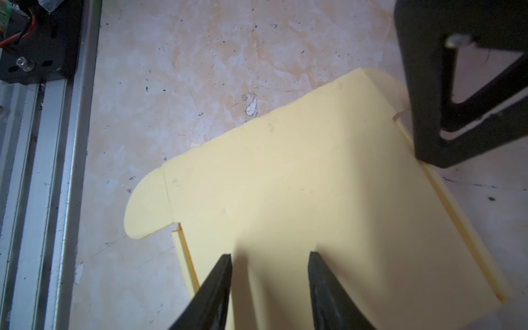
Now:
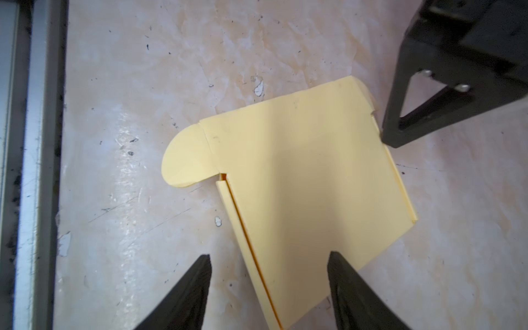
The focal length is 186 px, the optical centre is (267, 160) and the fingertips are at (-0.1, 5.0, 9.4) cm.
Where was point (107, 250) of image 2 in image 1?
[106, 282]
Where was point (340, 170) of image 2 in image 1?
[338, 210]
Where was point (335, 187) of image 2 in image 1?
[329, 236]
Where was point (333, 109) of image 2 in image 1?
[328, 121]
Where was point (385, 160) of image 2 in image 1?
[430, 189]
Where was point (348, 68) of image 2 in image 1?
[377, 54]
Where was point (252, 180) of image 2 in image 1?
[208, 227]
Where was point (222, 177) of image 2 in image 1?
[178, 226]
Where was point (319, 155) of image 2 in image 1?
[301, 191]
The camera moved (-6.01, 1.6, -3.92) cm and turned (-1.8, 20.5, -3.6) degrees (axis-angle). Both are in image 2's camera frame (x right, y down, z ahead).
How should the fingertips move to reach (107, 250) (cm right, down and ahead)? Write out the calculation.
Same point in image 1: (106, 282)
Lens distortion: small
With the camera's turn undone = (106, 282) rotated by (1.8, -20.5, 3.6) degrees = (-79, 323)
Disparity in x = -79 - 107 = -186 px
Pixels from centre = -79 - 267 = -346 px
Depth = (focal length * move right - pixels from centre * move ahead) / disparity = (186 * (-6.01) - (-346) * (-3.92)) / (-186) = (-1117.86 - 1356.32) / (-186) = -2474.18 / (-186) = 13.3 cm
Right of the camera ≈ -11.5 cm
Down from the camera ≈ 6.0 cm
Offset = (right, down, depth) - fingertips = (-11.5, 6.0, 13.3) - (-0.1, 5.0, 9.4) = (-11.4, 1.0, 3.9) cm
Is that point where the fingertips would close? no
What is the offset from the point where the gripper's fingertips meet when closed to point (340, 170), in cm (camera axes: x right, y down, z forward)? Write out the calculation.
Same point in image 1: (338, 210)
Lens distortion: small
With the camera's turn undone = (338, 210) rotated by (1.8, -20.5, 3.6) degrees = (265, 203)
Disparity in x = 265 - 340 = -75 px
Pixels from centre = 265 - 267 = -2 px
Depth = (focal length * move right - pixels from centre * move ahead) / disparity = (186 * (-6.01) - (-2) * (-3.92)) / (-75) = (-1117.86 - 7.84) / (-75) = -1125.7 / (-75) = 15.0 cm
Right of the camera = (x - centre x) * depth / focal length = (340 - 267) * 15.0 / 186 = 5.9 cm
Down from the camera = (y - centre y) * depth / focal length = (170 - 160) * 15.0 / 186 = 0.8 cm
Offset = (right, down, depth) - fingertips = (5.9, 0.8, 15.0) - (-0.1, 5.0, 9.4) = (6.0, -4.2, 5.6) cm
Is that point where the fingertips would close? no
